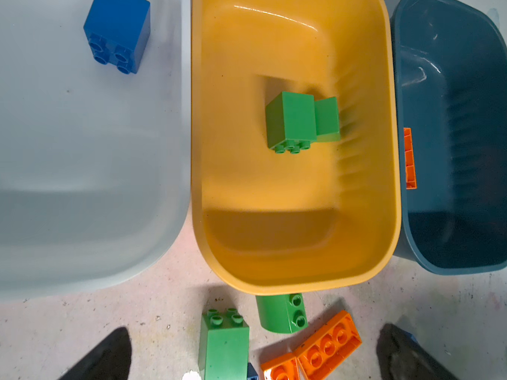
Please identify whether the green lego at column 281, row 309 or the blue brick at column 116, row 26 is farther from the gripper's fingertips.
The blue brick.

Which lateral direction should the orange brick at column 334, row 342 be displaced in so that it is horizontally centred in the frame, the camera remaining stationary?
Left.

Looking at this photo, which direction (right or left) should the gripper shift to avoid the green brick at column 291, row 109?
Left.

The green lego at column 281, row 309 stays where it is. Does the green brick at column 291, row 109 need to move up or down in the image to get there?
Down.

With the orange brick at column 334, row 342 as the reference, is the blue brick at column 116, row 26 down or up on screen?
Up.

